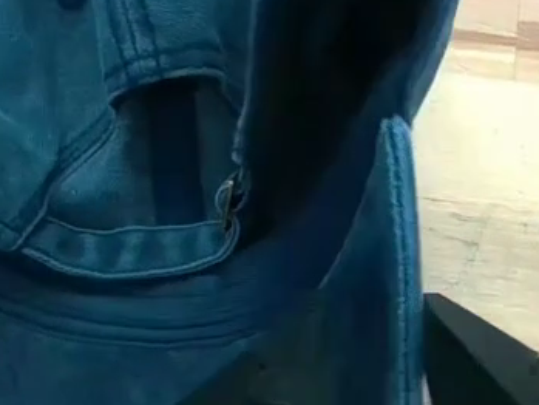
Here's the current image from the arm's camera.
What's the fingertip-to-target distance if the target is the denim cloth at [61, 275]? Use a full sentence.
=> The denim cloth sits 10.1 centimetres from the gripper's fingertips.
